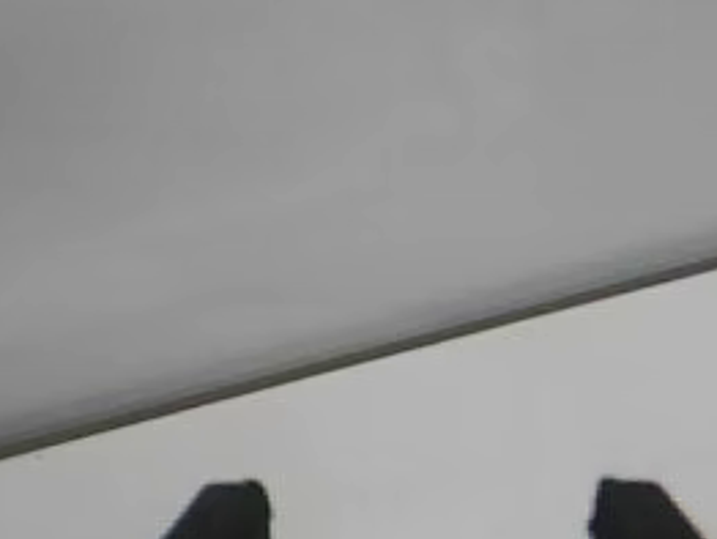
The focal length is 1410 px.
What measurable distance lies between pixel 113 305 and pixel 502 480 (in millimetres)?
91

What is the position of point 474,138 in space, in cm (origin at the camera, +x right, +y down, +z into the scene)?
(2.3, -2.6, 28.0)

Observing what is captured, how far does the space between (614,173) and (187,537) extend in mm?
216

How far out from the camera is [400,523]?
300mm

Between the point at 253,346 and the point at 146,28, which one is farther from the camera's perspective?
the point at 253,346

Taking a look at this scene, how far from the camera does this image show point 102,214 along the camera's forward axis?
0.875 ft

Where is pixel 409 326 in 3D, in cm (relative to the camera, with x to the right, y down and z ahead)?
(1.2, 1.4, 34.0)

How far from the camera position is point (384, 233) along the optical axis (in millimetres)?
302

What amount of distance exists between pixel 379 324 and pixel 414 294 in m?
0.013

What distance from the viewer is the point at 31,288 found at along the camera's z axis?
0.923 ft

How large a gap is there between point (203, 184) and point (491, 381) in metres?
0.087

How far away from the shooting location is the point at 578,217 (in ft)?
1.046

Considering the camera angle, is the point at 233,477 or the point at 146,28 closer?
the point at 146,28

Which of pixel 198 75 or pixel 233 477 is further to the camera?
pixel 233 477

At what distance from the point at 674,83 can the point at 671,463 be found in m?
0.084

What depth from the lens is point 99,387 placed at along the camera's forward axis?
0.322 meters

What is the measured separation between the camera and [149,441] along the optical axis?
309 millimetres

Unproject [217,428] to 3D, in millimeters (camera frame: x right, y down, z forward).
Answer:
(-31, 35, 310)

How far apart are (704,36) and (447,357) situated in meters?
0.093

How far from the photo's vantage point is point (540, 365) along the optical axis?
0.319m

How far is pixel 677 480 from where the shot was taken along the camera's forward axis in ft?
1.002
